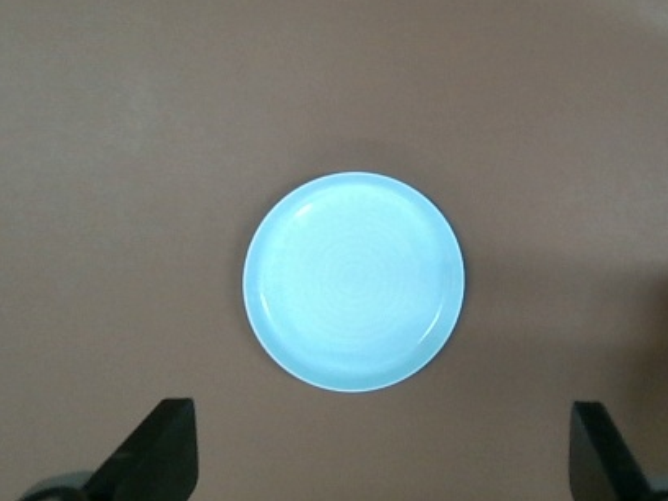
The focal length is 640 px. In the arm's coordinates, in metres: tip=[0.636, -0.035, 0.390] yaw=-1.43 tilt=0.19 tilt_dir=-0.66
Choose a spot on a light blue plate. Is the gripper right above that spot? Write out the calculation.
Light blue plate: pixel (354, 270)
Spot straight below the gripper: (350, 290)
Offset right in the image ≈ 0.004 m
Offset up in the image ≈ 0.018 m
Image right, in the arm's axes = (cos(yaw), sin(yaw)) = (cos(-1.43), sin(-1.43)) = (0.140, -0.990)
Image up, in the arm's axes = (-sin(yaw), cos(yaw)) = (0.990, 0.140)
Move = offset right × image right + offset up × image up = 0.004 × (0.140, -0.990) + 0.018 × (0.990, 0.140) = (0.018, -0.001) m
Goal = tip + move = (0.636, -0.035) + (0.018, -0.001) = (0.654, -0.036) m
Length of the move = √(0.018² + (-0.001)²) = 0.018 m
Lined up (within 0.02 m)? 0.018 < 0.02, so yes
